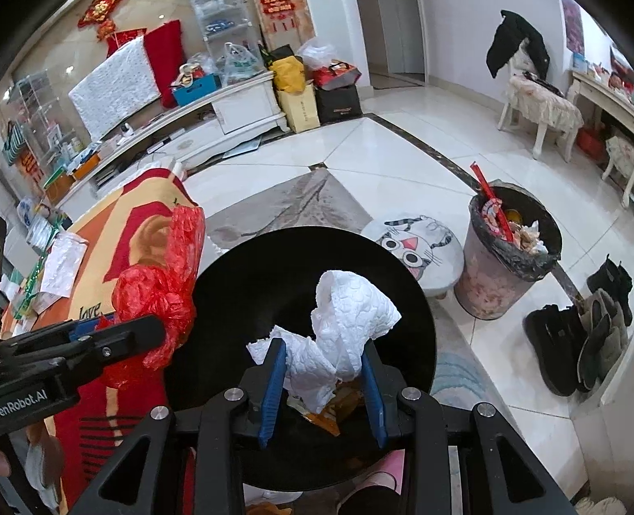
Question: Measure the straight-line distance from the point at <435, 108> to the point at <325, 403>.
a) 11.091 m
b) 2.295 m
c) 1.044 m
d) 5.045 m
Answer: b

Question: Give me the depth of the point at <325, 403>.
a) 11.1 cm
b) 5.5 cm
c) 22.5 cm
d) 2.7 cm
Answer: a

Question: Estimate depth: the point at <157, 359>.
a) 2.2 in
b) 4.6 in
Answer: b

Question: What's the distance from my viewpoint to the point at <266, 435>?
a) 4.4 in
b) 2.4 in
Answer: b

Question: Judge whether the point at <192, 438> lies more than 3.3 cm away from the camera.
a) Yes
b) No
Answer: a

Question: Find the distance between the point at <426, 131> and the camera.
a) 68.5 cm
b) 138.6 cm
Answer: b

